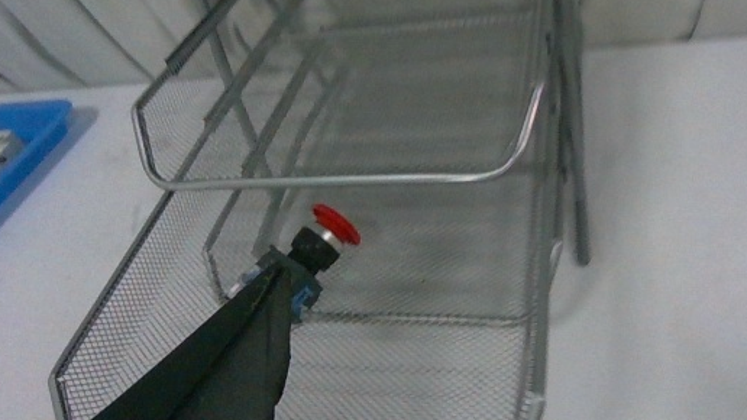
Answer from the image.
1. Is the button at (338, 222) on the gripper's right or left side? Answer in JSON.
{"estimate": "left"}
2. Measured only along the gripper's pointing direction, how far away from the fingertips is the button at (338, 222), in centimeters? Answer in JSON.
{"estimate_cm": 20.0}
